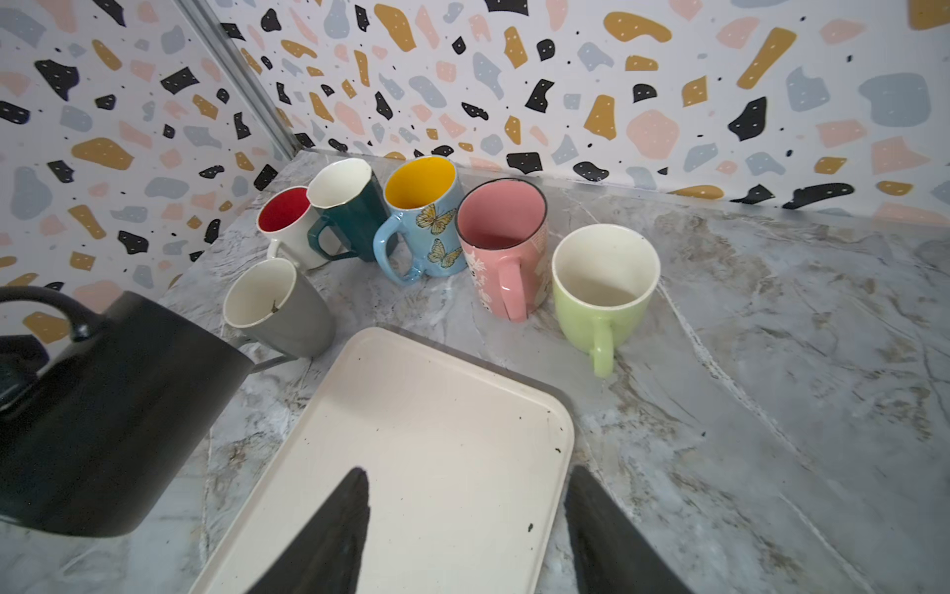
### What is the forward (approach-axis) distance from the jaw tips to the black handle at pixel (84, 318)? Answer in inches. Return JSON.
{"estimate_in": 3.2}

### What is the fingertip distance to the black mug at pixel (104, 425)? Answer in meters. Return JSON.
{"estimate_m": 0.182}

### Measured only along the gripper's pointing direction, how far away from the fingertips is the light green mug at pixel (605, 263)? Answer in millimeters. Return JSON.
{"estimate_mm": 225}

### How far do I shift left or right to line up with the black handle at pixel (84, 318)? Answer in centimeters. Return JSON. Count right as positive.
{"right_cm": -18.7}

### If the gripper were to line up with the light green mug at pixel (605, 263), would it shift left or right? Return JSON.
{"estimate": "right"}

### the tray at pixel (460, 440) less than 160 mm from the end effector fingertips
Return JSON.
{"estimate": false}

